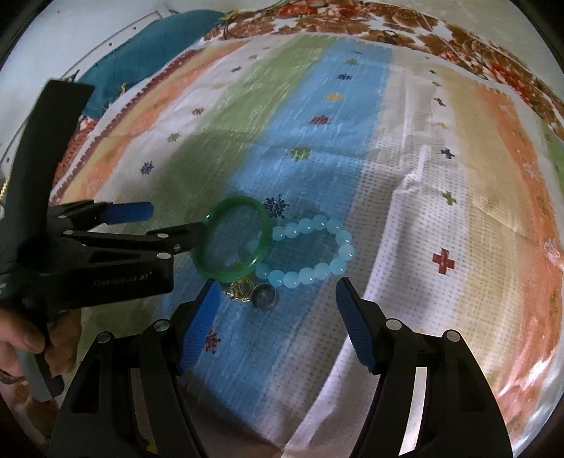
- What's the depth to point (277, 296), in centimeters? Leave out the unit.
= 14.4
- distance from camera to point (440, 247), in centimeters? Leave out the unit.
= 13.0
- Need to know the nearer one: point (130, 120) or point (337, 372).
= point (337, 372)
- How much is the distance from point (440, 247) to point (337, 372), in centimeters? Leave out the unit.
= 11.4
- I need the actual distance from point (130, 120) to point (296, 297), not the on-screen one. I need it in centimeters. Leave out the unit.
= 45.9
- What distance is point (396, 297) from the camera at, in centimeters? Leave out the unit.
= 12.5
- Measure point (396, 297) to point (309, 346), straight line. I need it in centimeters. Leave out the unit.
= 6.6
